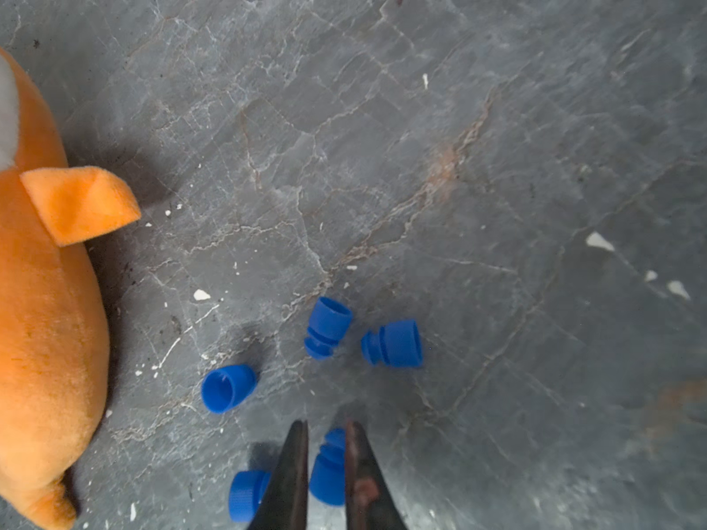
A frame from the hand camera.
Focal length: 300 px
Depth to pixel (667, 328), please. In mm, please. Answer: 102 millimeters
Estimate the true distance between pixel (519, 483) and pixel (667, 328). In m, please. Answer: 0.066 meters
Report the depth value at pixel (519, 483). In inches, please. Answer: 4.1 inches
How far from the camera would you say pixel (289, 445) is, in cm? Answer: 7.8 centimeters
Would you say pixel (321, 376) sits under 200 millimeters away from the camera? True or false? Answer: true
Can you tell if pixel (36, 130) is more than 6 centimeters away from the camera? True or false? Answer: true
